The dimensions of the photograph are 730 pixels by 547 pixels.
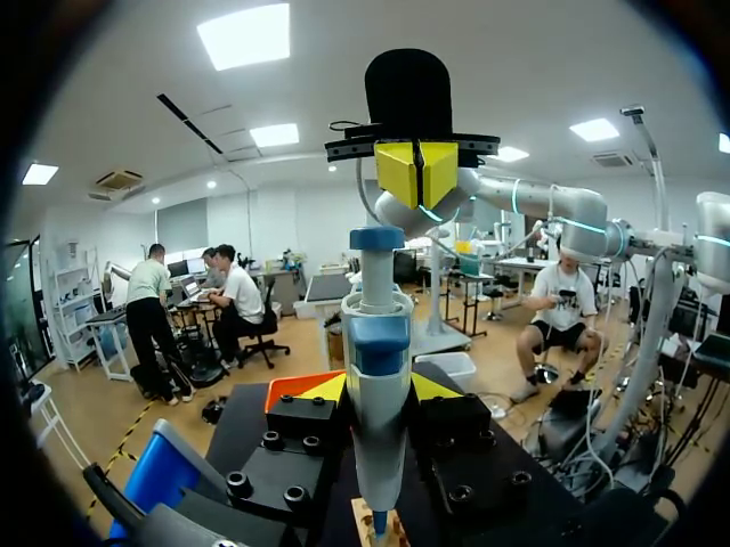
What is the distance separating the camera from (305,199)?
489.9 cm

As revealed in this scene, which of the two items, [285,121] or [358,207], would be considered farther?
[358,207]

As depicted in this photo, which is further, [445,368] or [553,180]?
[553,180]

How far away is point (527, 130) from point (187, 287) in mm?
4572

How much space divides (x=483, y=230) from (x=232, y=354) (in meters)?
6.060

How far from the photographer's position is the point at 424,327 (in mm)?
2786

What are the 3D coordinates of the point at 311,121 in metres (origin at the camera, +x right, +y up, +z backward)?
(-0.753, 1.931, -2.300)

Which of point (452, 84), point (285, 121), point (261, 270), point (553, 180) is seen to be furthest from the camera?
point (553, 180)

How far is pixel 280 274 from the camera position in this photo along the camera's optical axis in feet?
11.874

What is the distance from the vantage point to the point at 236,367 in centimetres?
213.2

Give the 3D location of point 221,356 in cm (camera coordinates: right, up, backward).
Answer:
(-159.6, -73.5, -206.5)

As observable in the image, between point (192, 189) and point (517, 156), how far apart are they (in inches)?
241.22

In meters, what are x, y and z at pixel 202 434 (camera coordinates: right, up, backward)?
(-1.248, -1.077, -1.150)

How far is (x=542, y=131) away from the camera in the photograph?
7.314 feet

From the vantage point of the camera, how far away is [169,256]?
164.81 inches

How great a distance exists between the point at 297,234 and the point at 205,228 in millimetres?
2227

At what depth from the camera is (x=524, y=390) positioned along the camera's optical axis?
4.795 feet

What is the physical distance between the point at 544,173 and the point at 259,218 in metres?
6.555

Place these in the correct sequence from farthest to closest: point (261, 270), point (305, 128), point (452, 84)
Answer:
point (261, 270)
point (305, 128)
point (452, 84)

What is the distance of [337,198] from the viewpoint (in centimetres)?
511.2

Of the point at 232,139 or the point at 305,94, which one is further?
the point at 232,139

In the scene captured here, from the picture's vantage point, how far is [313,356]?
2445mm

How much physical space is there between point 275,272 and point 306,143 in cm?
205.6
